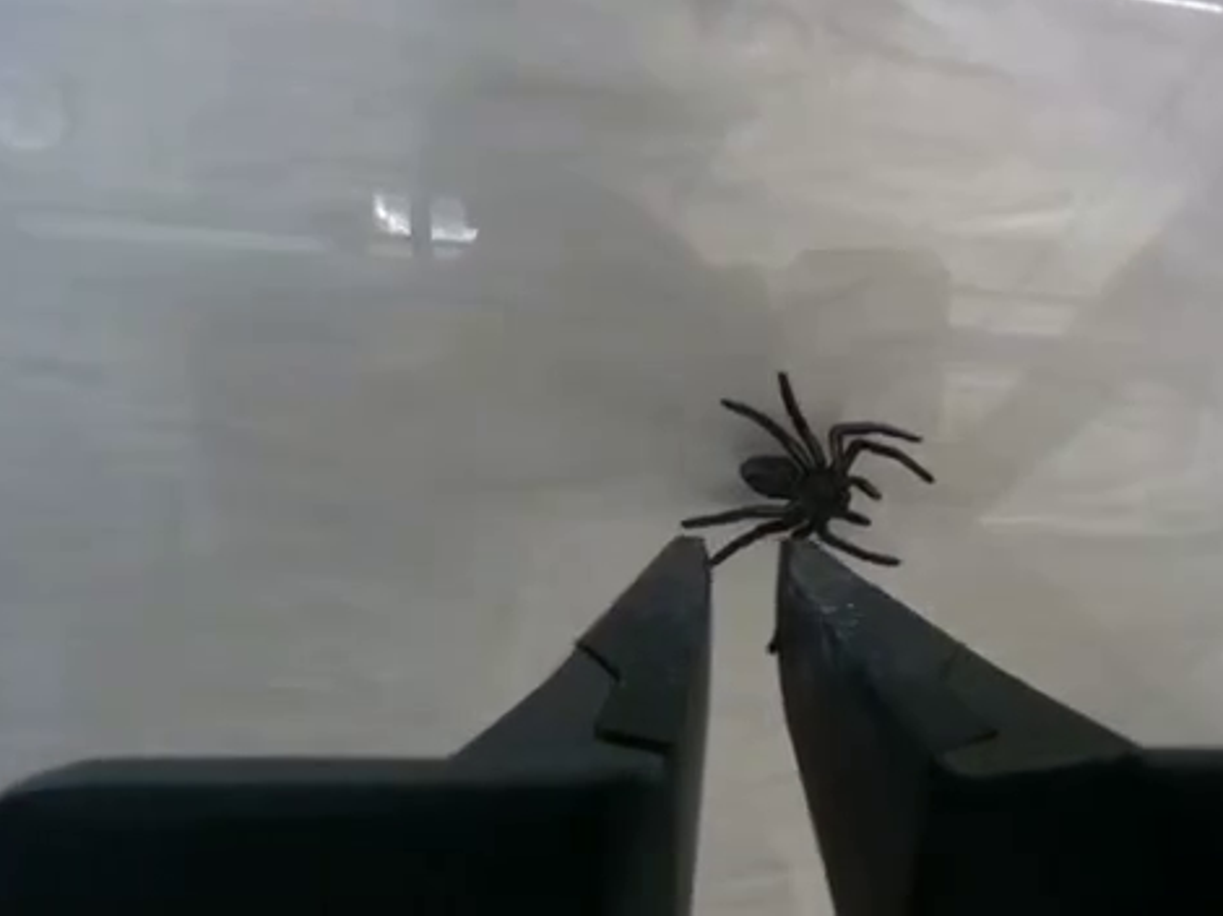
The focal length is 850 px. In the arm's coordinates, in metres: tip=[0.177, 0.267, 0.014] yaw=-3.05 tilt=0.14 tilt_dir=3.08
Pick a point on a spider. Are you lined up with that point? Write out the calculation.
Spider: at (802, 482)
Spot straight below the gripper: (735, 530)
Offset right in the picture ≈ 0.010 m
Offset up in the picture ≈ 0.006 m
Picture right, in the arm's axes = (cos(yaw), sin(yaw)) = (cos(-3.05), sin(-3.05)) = (-0.996, -0.091)
Picture up, in the arm's axes = (-sin(yaw), cos(yaw)) = (0.091, -0.996)
Move = offset right * picture right + offset up * picture up = 0.010 * (-0.996, -0.091) + 0.006 * (0.091, -0.996) = (-0.009, -0.007) m
Target = tip + move = (0.177, 0.267) + (-0.009, -0.007) = (0.168, 0.260) m
Distance to move = sqrt((-0.009)^2 + (-0.007)^2) = 0.011 m
Lined up (within 0.02 m)? 0.011 < 0.02, so yes
